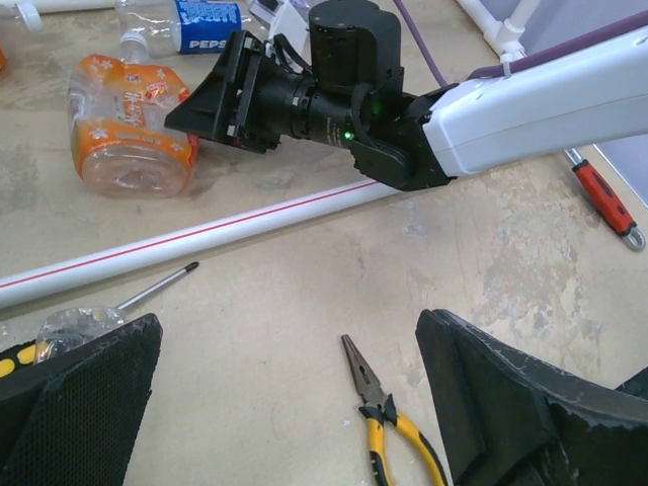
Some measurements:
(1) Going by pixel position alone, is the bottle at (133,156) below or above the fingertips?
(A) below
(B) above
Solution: B
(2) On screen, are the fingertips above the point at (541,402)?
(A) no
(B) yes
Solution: B
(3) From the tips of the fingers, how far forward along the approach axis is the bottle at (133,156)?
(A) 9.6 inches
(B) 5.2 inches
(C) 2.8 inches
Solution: A
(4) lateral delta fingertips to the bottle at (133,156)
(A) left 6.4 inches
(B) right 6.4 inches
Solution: A
